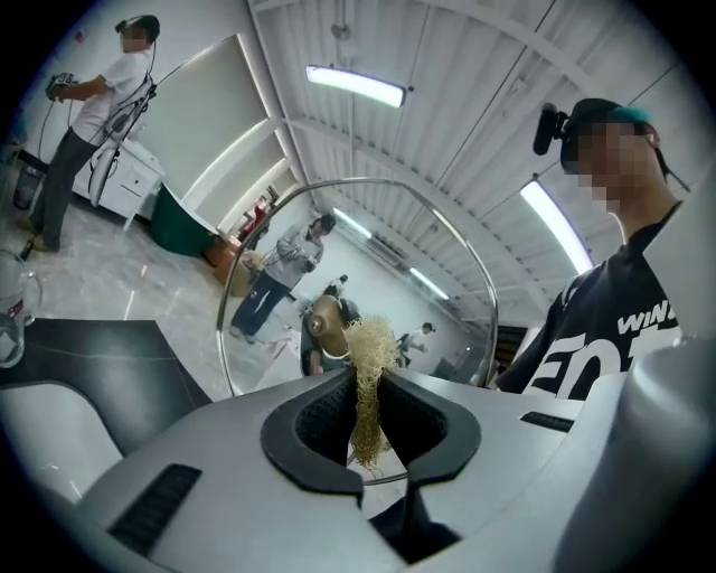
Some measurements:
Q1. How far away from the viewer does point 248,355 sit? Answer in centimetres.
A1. 140 cm.

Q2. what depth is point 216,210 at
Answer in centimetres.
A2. Roughly 240 cm from the viewpoint.

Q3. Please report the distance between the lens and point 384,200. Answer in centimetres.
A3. The camera is 303 cm from point 384,200.

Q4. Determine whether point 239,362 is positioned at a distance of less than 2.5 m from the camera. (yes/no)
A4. yes

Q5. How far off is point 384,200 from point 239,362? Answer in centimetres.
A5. Roughly 326 cm in a straight line.

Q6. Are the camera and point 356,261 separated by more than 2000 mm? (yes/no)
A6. yes

